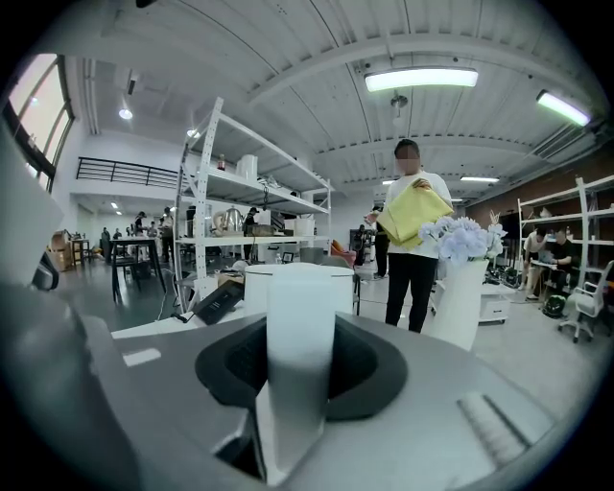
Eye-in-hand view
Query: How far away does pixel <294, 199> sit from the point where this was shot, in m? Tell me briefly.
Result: Looking through the camera, pixel <294, 199> is about 1.476 metres away.
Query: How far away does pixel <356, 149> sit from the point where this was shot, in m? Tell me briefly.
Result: Looking through the camera, pixel <356, 149> is about 2.631 metres away.
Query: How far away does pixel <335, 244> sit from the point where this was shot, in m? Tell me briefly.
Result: Looking through the camera, pixel <335, 244> is about 3.860 metres away.
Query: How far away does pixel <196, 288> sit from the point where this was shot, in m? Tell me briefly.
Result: Looking through the camera, pixel <196, 288> is about 0.820 metres away.
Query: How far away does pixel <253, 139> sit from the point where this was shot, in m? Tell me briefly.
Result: Looking through the camera, pixel <253, 139> is about 1.031 metres away.
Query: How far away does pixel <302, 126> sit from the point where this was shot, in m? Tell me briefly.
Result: Looking through the camera, pixel <302, 126> is about 2.086 metres away.
